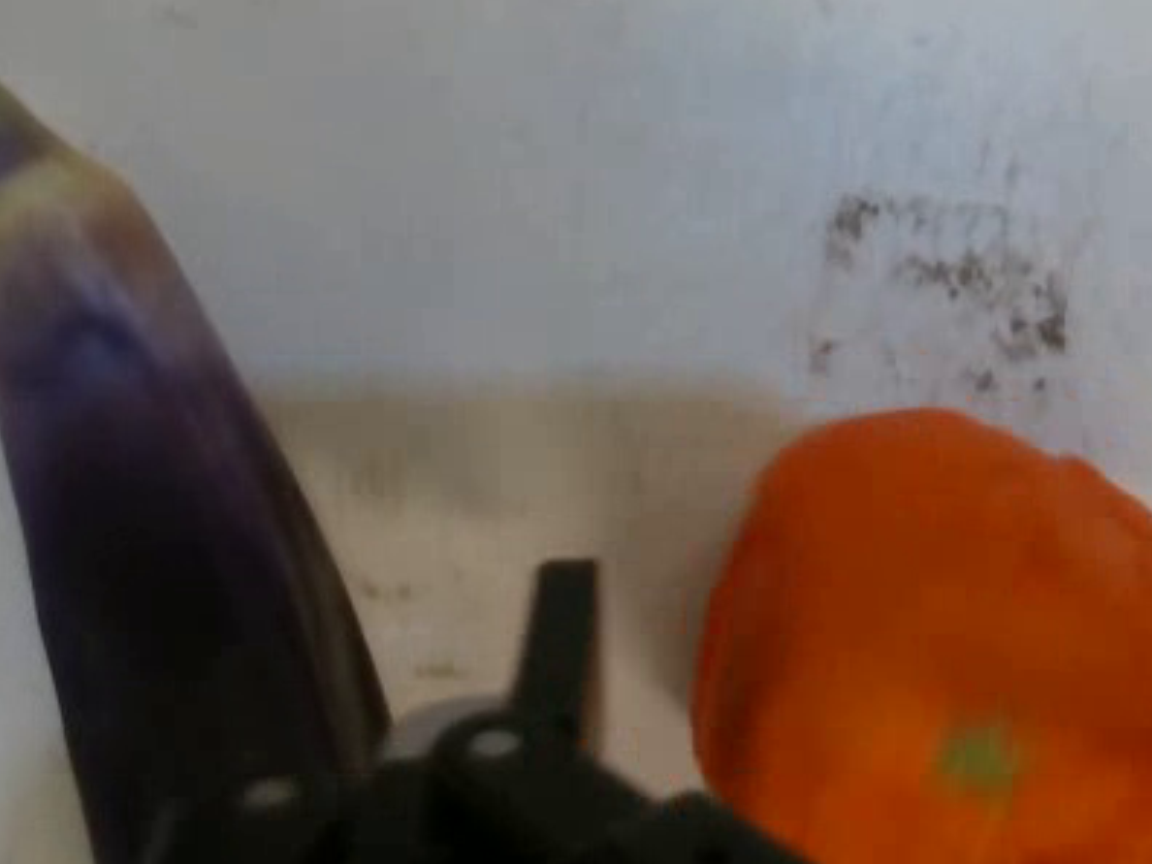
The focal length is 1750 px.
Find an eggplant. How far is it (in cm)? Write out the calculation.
Location: (210, 658)
Opposite edges: (13, 488), (264, 426)
Span in the image = sqrt((264 - 13)^2 + (488 - 426)^2) = 259 px
Real span: about 2.9 cm
Distance = focal length * real span / span in the image = 1750 * 2.9 / 259 = 19.6 cm
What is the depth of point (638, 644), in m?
0.23
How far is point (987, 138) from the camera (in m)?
0.23
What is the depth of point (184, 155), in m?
0.23
